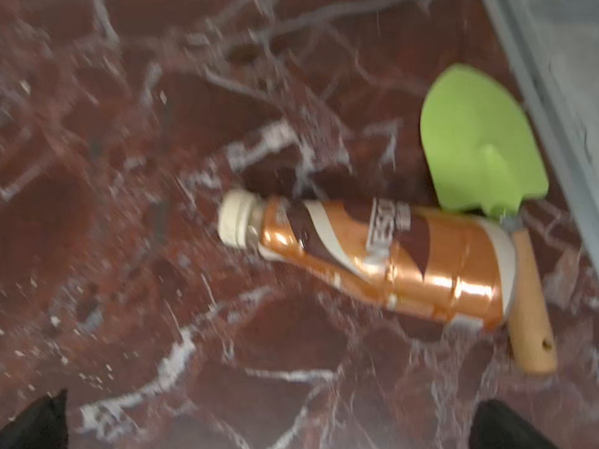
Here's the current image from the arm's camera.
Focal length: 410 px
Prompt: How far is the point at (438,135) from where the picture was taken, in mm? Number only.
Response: 289

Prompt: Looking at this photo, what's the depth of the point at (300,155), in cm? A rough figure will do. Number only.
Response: 29

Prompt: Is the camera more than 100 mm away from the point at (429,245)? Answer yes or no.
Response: yes

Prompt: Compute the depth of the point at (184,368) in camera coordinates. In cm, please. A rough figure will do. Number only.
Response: 27

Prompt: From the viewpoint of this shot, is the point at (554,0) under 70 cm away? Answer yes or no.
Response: yes

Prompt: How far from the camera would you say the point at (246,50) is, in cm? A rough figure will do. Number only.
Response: 29

